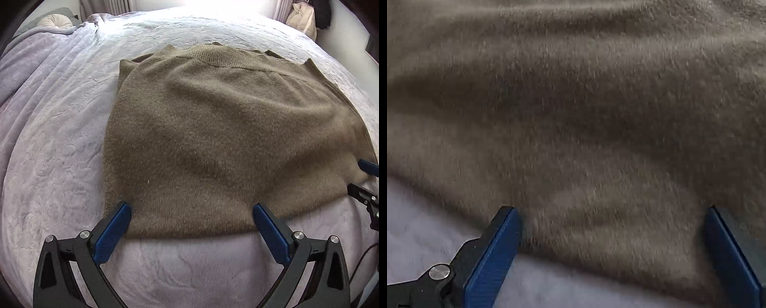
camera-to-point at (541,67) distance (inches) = 5.3
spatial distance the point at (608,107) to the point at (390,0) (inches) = 8.8
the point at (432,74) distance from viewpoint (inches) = 5.8
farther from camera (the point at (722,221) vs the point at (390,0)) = point at (390,0)
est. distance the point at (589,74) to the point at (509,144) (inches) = 1.8
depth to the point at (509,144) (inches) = 5.2
